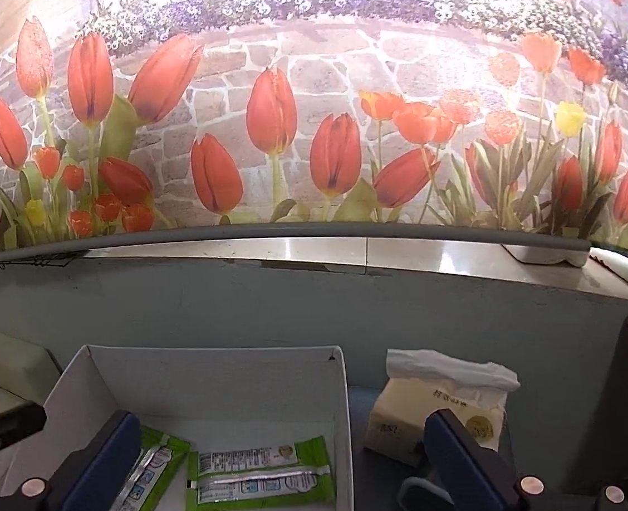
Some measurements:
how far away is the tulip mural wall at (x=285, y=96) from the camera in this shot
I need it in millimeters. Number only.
353
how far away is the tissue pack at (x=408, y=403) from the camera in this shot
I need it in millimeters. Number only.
298
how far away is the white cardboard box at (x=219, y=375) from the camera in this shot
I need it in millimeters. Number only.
325
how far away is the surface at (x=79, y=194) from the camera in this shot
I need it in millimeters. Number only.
415
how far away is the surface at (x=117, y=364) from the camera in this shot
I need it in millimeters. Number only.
323
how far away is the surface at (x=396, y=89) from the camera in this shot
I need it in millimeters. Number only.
341
